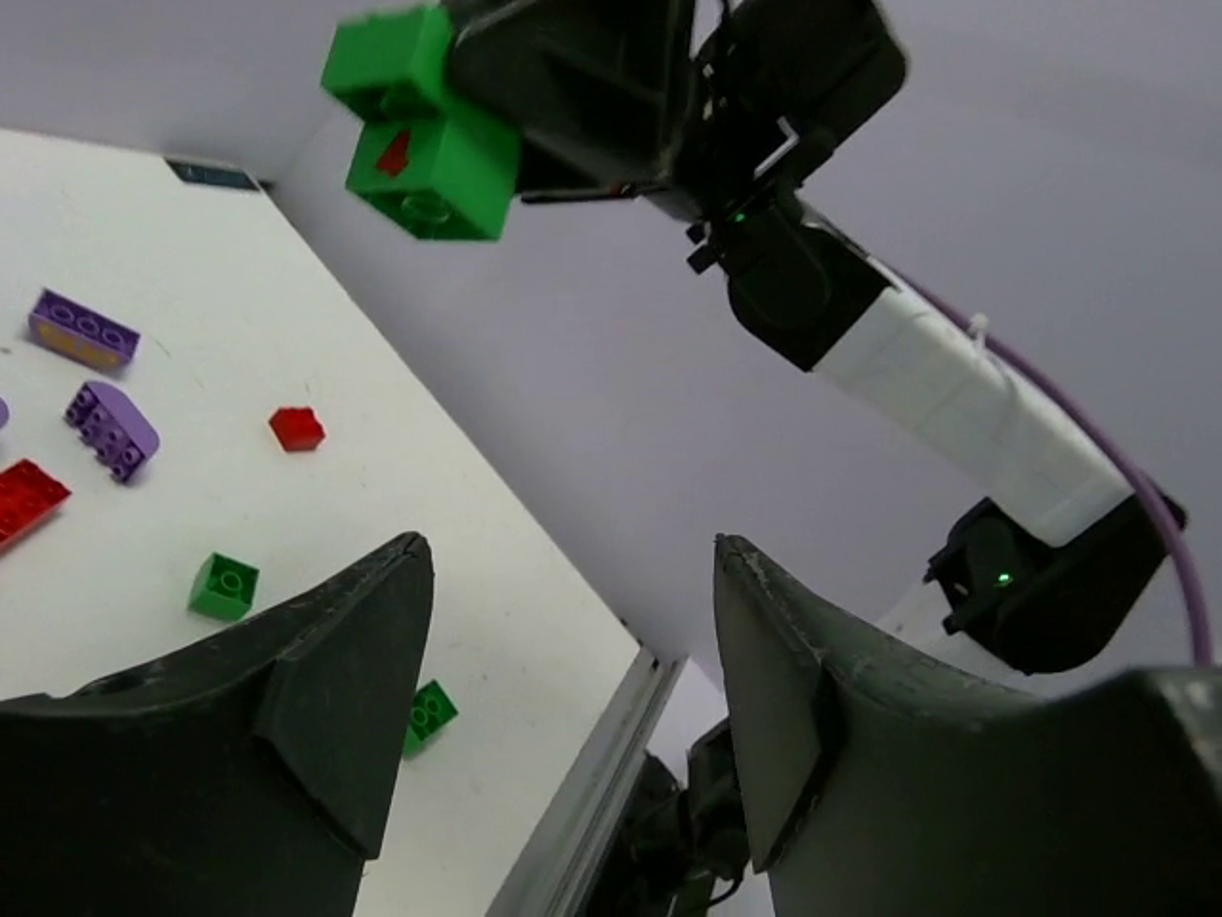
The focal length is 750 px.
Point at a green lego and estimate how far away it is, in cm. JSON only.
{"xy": [222, 591], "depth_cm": 46.8}
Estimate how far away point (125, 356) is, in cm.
51.9
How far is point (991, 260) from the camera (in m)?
0.67
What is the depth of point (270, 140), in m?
0.83
